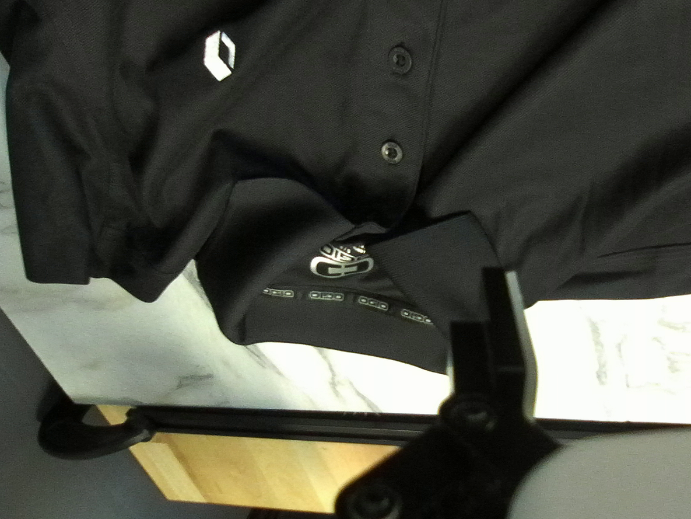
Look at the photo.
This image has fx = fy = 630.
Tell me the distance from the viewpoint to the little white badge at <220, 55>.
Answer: 30.9 cm.
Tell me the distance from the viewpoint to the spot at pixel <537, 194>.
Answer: 31.3 cm.
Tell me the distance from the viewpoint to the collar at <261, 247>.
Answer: 37.5 cm.
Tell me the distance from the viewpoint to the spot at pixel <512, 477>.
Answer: 8.4 cm.
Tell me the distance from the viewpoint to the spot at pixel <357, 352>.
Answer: 41.7 cm.
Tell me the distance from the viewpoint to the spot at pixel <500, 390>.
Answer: 10.3 cm.
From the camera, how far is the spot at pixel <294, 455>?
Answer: 55.4 cm.
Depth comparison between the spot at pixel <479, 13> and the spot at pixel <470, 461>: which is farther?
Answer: The spot at pixel <479, 13>.
